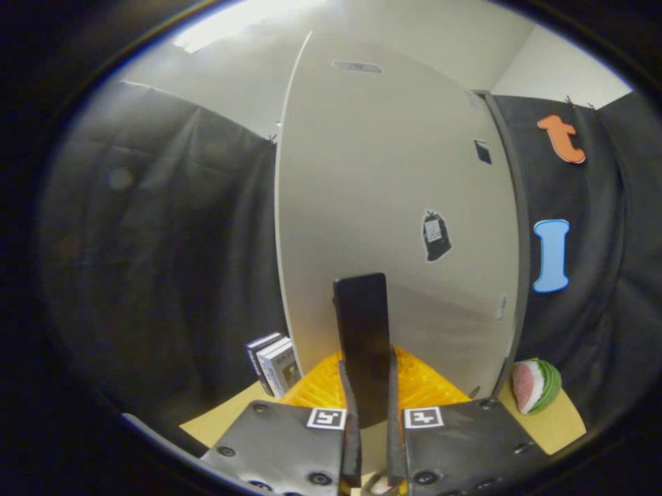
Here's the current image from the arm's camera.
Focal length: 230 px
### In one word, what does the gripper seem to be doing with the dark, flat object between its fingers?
Holding

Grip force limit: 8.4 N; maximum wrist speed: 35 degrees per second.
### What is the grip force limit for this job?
The grip force limit is 8.4 N.

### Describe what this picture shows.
A wide-angle view shows a gripper holding a dark, flat object in front of a large grey board, with books on the left and a watermelon-like item and colourful letter shapes on the right.

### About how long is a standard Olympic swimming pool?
50 metres

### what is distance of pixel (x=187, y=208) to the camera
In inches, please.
Pixel (x=187, y=208) sits 29 inches from the camera.

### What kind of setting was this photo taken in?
It is an indoor workspace with dark curtains hung around a large pale board.

